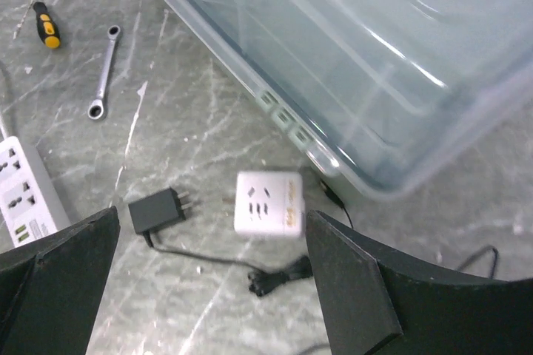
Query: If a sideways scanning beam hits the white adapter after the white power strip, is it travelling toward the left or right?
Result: Right.
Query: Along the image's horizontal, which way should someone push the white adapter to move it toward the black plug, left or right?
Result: Left.
